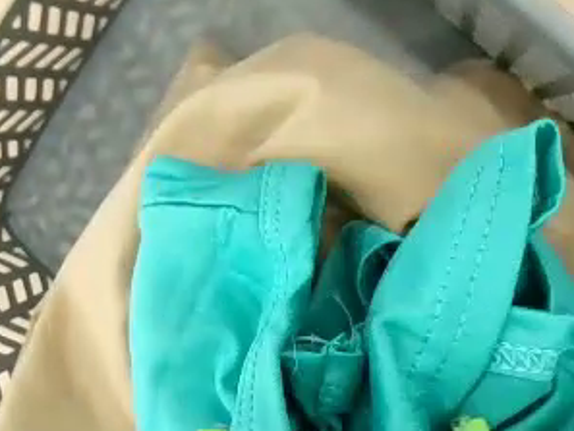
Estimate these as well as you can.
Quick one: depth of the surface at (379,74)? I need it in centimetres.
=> 20.2 centimetres
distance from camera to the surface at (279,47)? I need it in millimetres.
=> 217 millimetres
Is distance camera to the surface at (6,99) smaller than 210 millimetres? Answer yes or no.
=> No
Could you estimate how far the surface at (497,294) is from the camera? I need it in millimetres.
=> 155 millimetres
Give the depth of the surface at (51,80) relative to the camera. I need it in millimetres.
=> 289 millimetres
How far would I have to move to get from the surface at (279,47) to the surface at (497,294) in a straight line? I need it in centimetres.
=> 10.7 centimetres
